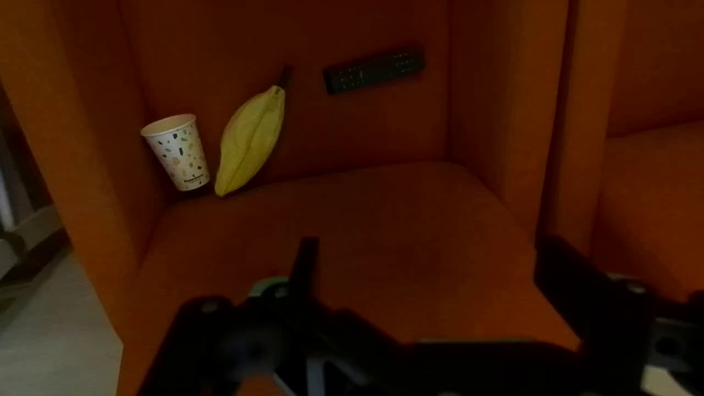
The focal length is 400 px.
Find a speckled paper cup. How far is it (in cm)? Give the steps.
Position in the image: (169, 133)
Edges: (166, 118), (183, 190)
Apparent size = sqrt((183 - 166)^2 + (190 - 118)^2) = 74 px
Physical size: about 12.5 cm
Depth = focal length * physical size / apparent size = 400 * 12.5 / 74 = 67.6 cm
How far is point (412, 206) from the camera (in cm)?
65.9
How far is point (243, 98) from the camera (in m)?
0.710
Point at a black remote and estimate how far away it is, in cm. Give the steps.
Position in the image: (360, 73)
Edges: (325, 82), (424, 57)
Apparent size = sqrt((424 - 325)^2 + (82 - 57)^2) = 102 px
Physical size: about 18.3 cm
Depth = focal length * physical size / apparent size = 400 * 18.3 / 102 = 71.8 cm
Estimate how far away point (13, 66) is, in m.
0.464
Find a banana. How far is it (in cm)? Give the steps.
Position in the image: (250, 135)
Edges: (220, 196), (275, 84)
Apparent size = sqrt((275 - 220)^2 + (196 - 84)^2) = 125 px
Physical size: about 21.2 cm
Depth = focal length * physical size / apparent size = 400 * 21.2 / 125 = 67.8 cm
